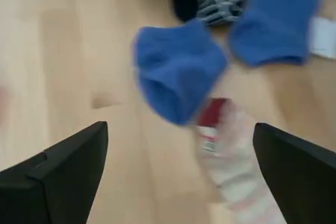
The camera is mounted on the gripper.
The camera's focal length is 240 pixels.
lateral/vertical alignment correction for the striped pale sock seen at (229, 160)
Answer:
Right: 5.4 cm, down: 8.4 cm
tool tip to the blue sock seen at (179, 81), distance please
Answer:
About 12.7 cm
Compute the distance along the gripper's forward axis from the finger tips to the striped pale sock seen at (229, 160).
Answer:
About 9.6 cm
